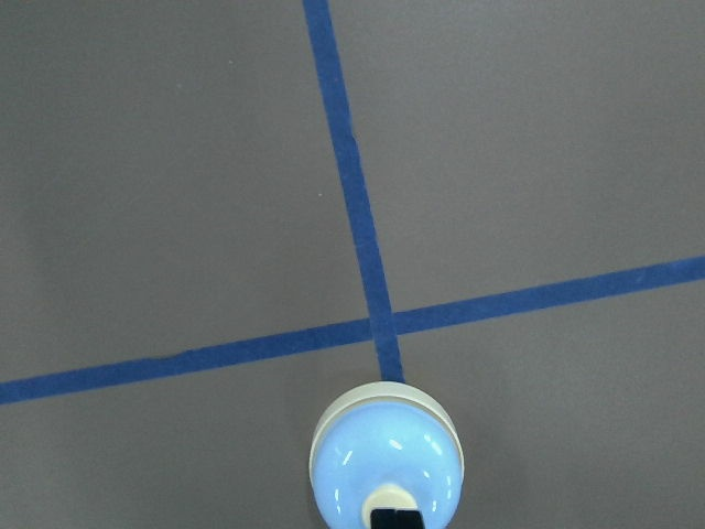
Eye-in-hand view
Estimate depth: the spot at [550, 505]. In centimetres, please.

22.6 centimetres

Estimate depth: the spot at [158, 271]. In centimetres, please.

21.8 centimetres

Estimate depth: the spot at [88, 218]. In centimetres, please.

21.6 centimetres

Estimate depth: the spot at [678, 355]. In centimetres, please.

21.8 centimetres

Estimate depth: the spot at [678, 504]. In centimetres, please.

22.5 centimetres

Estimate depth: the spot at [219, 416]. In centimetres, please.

22.4 centimetres

